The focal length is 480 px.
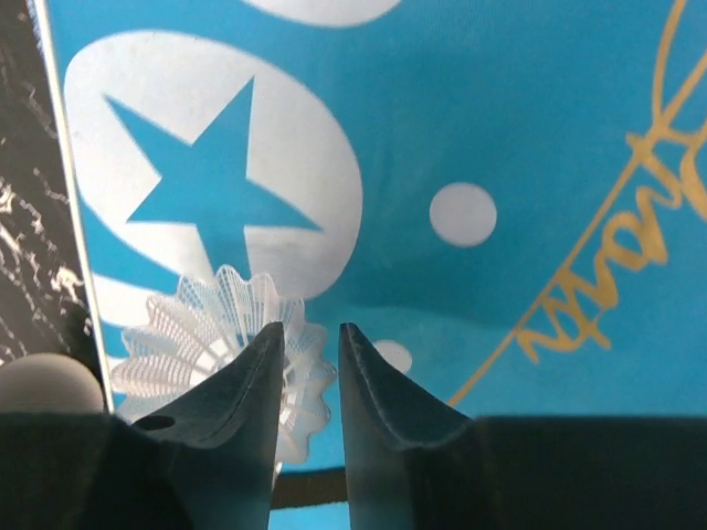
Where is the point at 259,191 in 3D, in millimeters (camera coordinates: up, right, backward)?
(23, -29, -146)

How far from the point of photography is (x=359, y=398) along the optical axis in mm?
87

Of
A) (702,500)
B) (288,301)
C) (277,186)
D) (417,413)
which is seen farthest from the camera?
(288,301)

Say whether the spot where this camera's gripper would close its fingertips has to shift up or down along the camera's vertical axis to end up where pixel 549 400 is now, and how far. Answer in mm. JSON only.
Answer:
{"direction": "down", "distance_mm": 21}

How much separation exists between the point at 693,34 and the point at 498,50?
34mm

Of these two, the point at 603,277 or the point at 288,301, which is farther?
the point at 288,301

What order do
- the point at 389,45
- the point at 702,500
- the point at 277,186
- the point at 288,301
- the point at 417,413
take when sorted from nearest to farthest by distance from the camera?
the point at 702,500
the point at 417,413
the point at 389,45
the point at 277,186
the point at 288,301

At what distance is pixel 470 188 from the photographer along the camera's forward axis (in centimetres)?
12.6

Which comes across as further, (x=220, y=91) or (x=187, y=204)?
(x=187, y=204)

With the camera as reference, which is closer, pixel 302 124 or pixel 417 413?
pixel 417 413

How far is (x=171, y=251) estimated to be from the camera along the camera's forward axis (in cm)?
17.2

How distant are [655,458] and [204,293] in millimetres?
160

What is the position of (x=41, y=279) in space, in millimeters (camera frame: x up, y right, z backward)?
(-8, -164, -238)

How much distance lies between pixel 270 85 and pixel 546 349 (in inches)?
4.29

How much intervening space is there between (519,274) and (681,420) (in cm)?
10.2

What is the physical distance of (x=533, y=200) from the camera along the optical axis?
0.122 metres

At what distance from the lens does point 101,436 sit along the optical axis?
3.1cm

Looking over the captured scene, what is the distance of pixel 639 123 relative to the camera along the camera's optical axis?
105mm

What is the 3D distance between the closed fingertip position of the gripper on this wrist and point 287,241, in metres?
0.031

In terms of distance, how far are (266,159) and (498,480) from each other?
121 millimetres

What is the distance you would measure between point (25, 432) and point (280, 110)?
4.38 inches

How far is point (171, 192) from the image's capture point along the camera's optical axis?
156mm

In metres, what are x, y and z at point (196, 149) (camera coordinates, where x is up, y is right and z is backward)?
(0.035, -0.048, -0.143)

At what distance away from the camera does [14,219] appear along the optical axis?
0.216 meters

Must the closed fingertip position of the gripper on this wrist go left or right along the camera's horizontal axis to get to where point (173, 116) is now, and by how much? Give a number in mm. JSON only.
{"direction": "left", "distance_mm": 40}

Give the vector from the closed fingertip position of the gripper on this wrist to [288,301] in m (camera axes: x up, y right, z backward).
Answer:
(0.008, -0.010, -0.021)

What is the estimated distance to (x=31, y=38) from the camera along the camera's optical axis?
154mm
